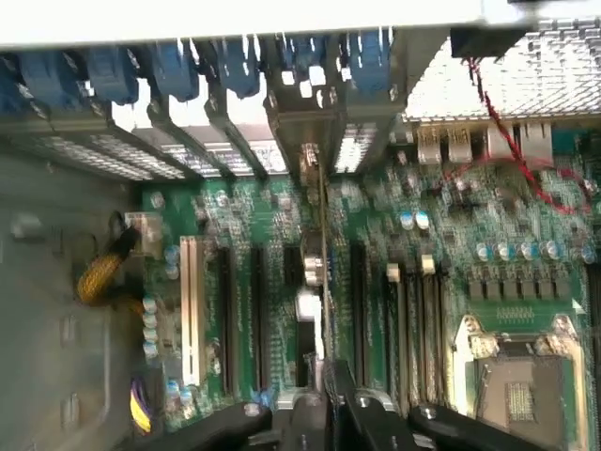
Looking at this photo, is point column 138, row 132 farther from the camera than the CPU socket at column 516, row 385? No
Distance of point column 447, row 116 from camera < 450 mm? Yes
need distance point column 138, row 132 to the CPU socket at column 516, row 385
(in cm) 25 cm
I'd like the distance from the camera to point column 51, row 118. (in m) 0.13 m
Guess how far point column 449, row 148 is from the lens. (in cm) 22 cm
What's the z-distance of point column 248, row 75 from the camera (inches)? 4 in
